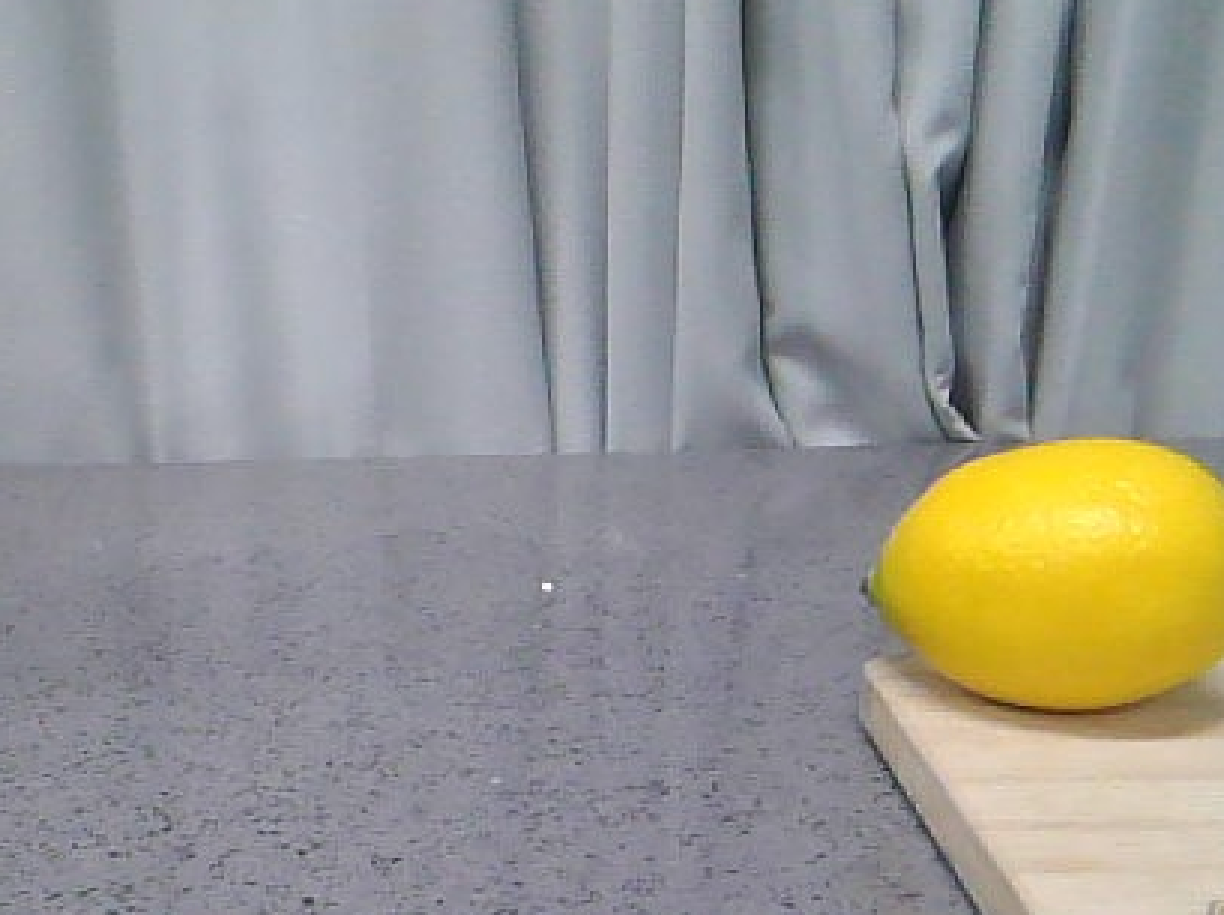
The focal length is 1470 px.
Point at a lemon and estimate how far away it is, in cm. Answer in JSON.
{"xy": [1063, 572], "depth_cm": 33.8}
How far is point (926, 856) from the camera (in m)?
0.339
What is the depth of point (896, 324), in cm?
69.1
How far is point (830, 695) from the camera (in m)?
0.429
